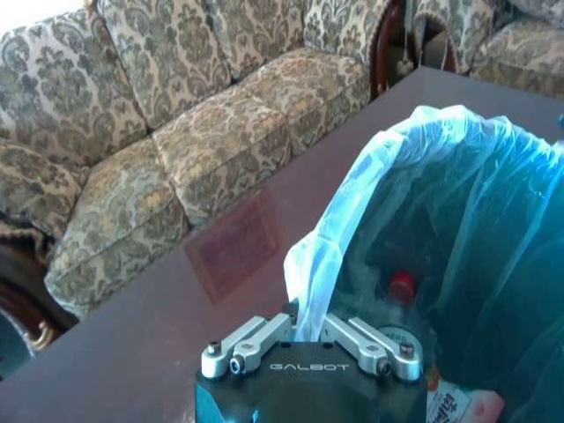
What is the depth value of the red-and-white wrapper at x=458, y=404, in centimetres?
27 centimetres
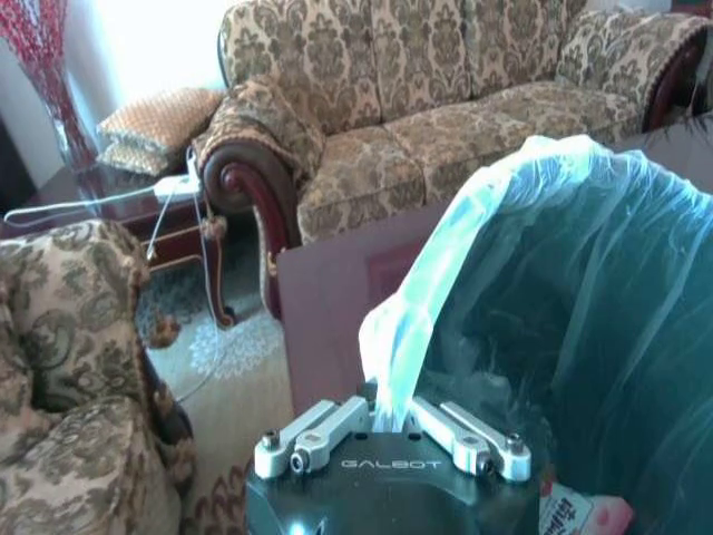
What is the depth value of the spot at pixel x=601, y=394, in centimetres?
28 centimetres
